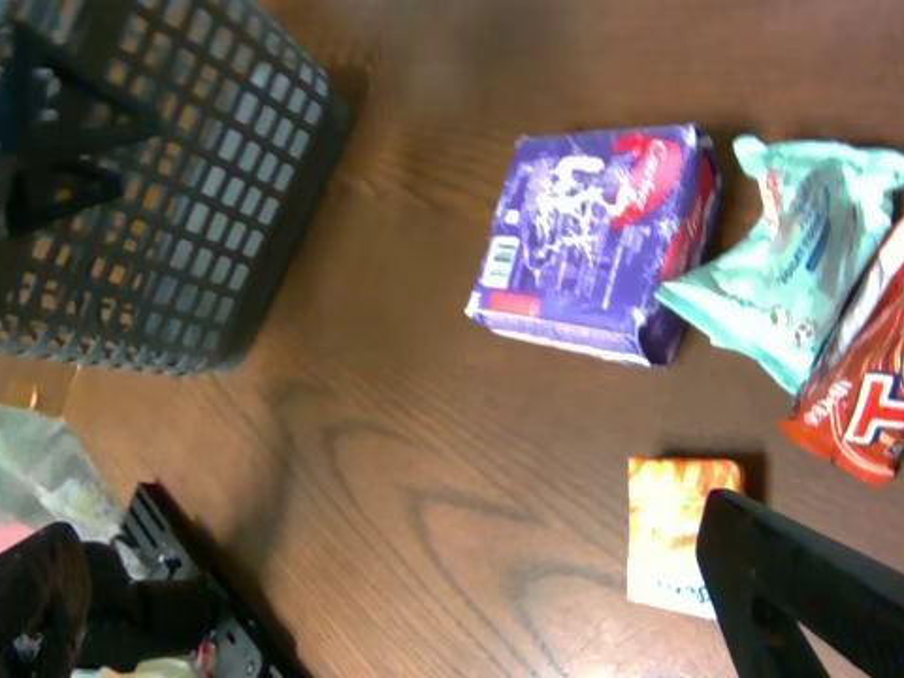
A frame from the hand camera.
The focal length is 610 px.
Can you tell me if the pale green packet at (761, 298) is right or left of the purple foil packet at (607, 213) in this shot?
right
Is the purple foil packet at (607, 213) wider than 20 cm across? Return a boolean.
false
